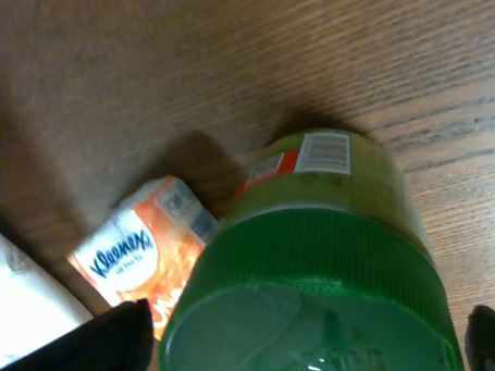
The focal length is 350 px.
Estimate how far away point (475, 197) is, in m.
0.14
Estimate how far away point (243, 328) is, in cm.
6.9
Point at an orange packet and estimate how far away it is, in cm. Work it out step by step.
Location: (136, 257)
Edges: (109, 302), (203, 208)
Span in pixels = sqrt((203 - 109)^2 + (302 - 208)^2) = 133 px
Actual span: about 5.8 cm
Distance = focal length * actual span / span in pixels = 350 * 5.8 / 133 = 15.3 cm
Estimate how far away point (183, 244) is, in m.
0.14
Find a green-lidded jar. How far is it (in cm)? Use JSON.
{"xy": [312, 313], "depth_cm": 6.5}
